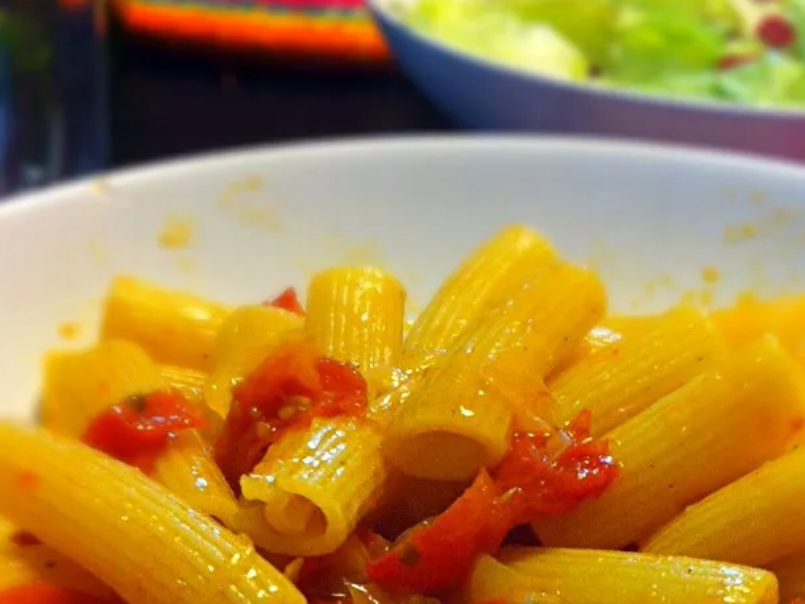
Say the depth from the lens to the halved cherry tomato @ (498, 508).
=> It's about 23.2 centimetres away.
